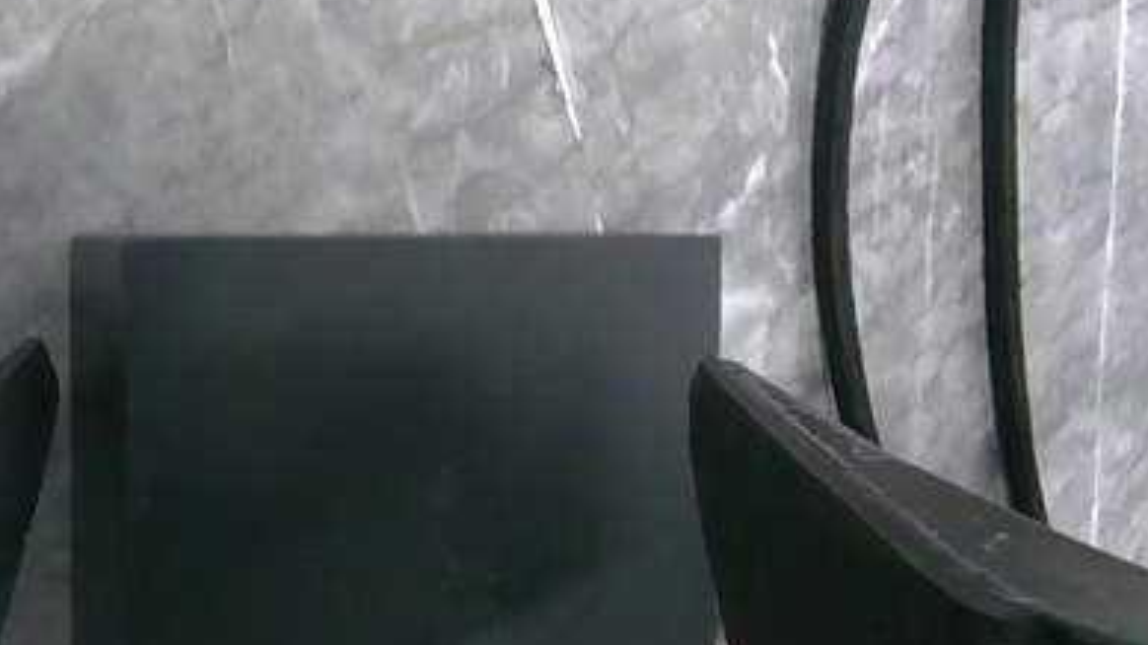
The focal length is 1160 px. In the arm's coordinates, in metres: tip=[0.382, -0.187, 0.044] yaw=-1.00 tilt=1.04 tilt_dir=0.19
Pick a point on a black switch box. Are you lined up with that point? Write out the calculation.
Black switch box: at (394, 593)
Spot straight below the gripper: (357, 380)
Gap right in the image: about 0.008 m
Gap up in the image: about -0.029 m
Image right, in the arm's axes = (cos(yaw), sin(yaw)) = (cos(-1.00), sin(-1.00)) = (0.540, -0.841)
Image up, in the arm's axes = (-sin(yaw), cos(yaw)) = (0.841, 0.540)
Move = gap right * image right + gap up * image up = 0.008 * (0.540, -0.841) + (-0.029) * (0.841, 0.540) = (-0.020, -0.022) m
Goal = tip + move = (0.382, -0.187) + (-0.020, -0.022) = (0.362, -0.209) m
Length of the move = sqrt((-0.020)^2 + (-0.022)^2) = 0.030 m
Lined up (within 0.02 m)? 0.030 >= 0.02, so no
